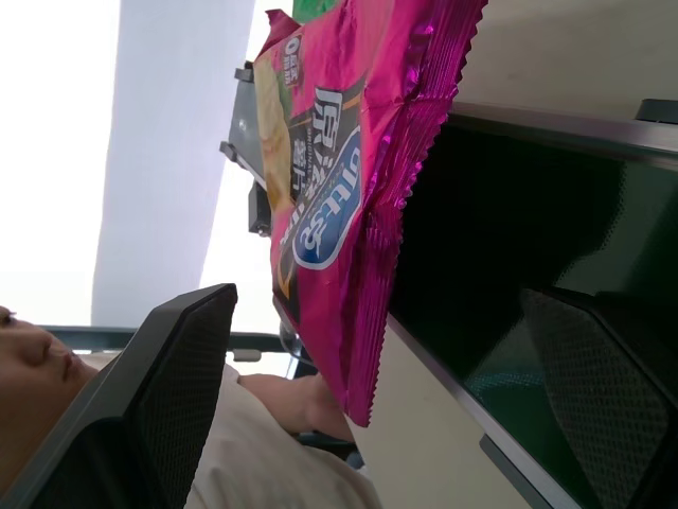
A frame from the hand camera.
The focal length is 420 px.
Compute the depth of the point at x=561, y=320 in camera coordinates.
8.2 cm
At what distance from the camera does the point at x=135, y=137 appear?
77.0 cm
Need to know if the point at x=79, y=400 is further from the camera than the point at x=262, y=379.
No
